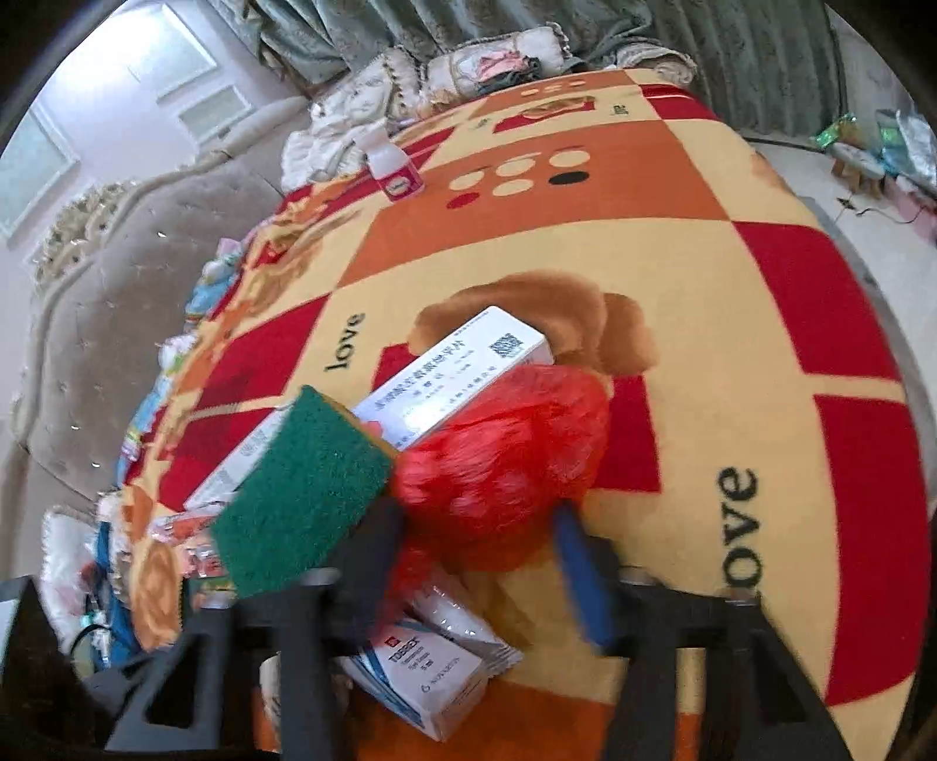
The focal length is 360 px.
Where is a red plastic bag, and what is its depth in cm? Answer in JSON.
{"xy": [479, 487], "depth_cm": 10.5}
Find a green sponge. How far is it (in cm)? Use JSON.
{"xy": [320, 474], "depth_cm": 13.1}
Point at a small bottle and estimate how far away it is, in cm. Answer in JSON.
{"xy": [392, 167], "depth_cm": 34.5}
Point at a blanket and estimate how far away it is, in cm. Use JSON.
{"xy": [603, 207], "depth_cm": 21.9}
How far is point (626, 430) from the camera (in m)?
0.14
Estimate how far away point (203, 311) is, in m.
0.90
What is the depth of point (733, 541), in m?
0.10
